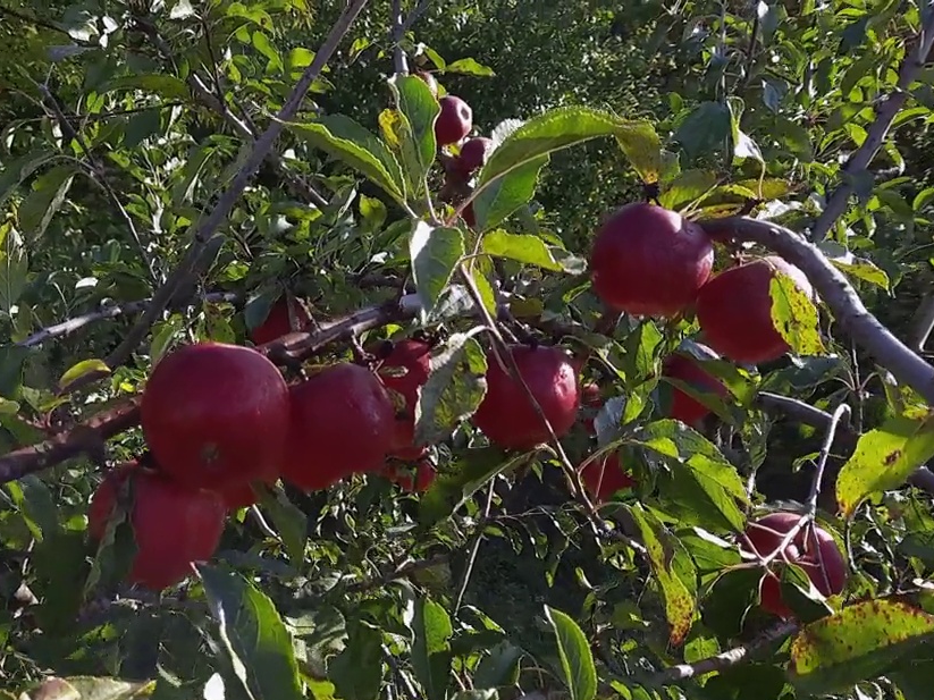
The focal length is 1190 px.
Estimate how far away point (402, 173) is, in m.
0.61
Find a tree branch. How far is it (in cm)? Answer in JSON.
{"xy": [98, 429], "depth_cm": 64.1}
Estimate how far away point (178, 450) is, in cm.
63.5
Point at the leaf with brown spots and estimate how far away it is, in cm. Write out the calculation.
Position in the image: (856, 642)
Opposite edges: (789, 671), (933, 615)
Size in the image = sqrt((933 - 789)^2 + (671 - 615)^2) = 155 px
Real size: about 7.6 cm
Distance from the camera = focal length * real size / size in the image = 1190 * 7.6 / 155 = 58.3 cm
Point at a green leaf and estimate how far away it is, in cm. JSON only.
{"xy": [260, 657], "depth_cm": 52.0}
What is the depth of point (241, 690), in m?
0.52
